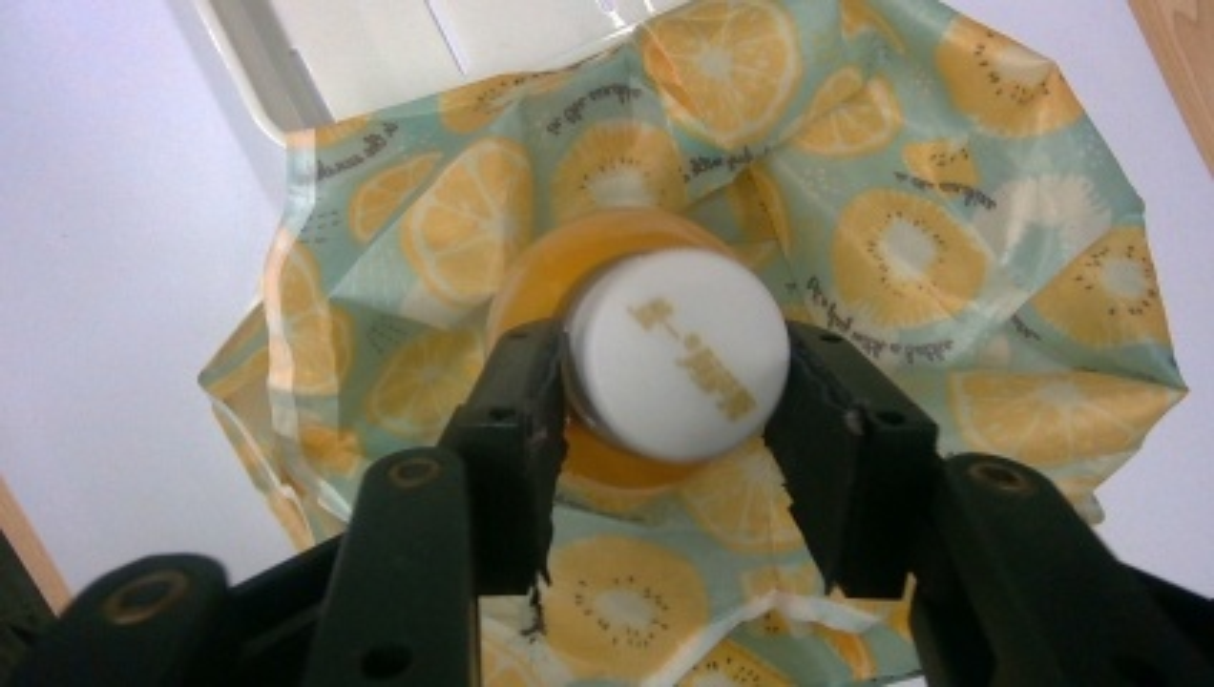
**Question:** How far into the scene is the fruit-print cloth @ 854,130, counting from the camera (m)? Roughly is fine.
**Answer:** I'd say 0.21 m.

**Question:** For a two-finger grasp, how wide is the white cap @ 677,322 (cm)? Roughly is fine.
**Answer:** Just about 3 cm.

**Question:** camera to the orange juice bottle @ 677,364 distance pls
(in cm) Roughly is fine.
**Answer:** The camera is 9 cm from the orange juice bottle @ 677,364.

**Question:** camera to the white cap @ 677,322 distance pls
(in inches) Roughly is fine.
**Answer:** Depth: 4 in.

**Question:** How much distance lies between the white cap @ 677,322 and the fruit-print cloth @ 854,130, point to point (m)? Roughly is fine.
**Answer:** My estimate is 0.16 m.

